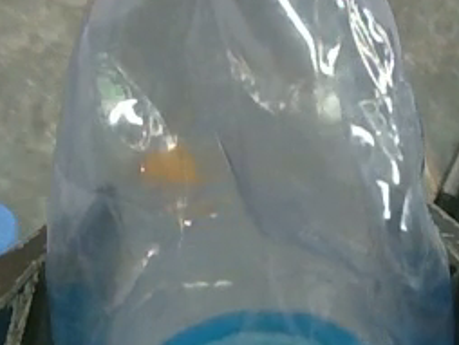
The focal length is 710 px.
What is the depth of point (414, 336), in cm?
8.2
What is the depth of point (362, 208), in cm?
8.7
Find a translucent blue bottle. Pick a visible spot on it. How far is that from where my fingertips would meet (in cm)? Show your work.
Where the fingertips would meet: pixel (255, 201), depth ≈ 14.9 cm
Translucent blue bottle: pixel (250, 273), depth ≈ 8.4 cm
Ahead = object depth - fingertip depth = 8.4 - 14.9 = -6.5 cm
Right of the fingertips ≈ 0.0 cm
Down from the fingertips ≈ 0.0 cm
Total distance = √(ahead² + right² + down²) = √((-6.5)² + 0.0² + 0.0²) = 6.5 cm
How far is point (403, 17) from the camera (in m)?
0.674
